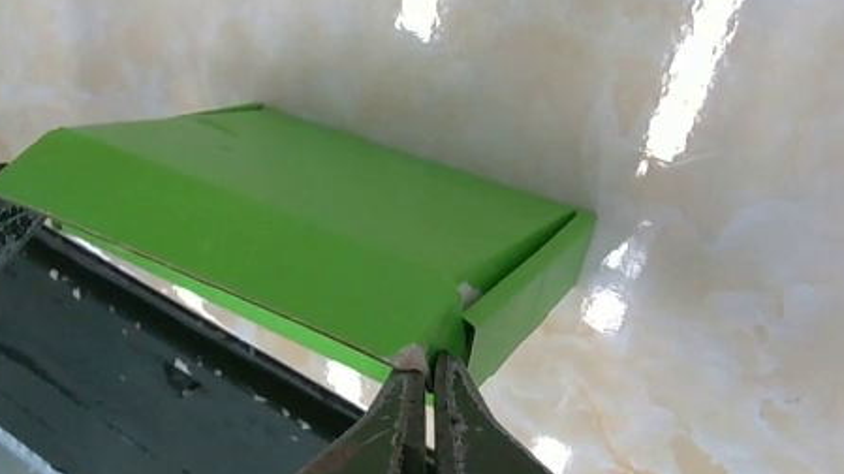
To be in line with the box located at (284, 228), the fingertips should slide 3 centimetres left.
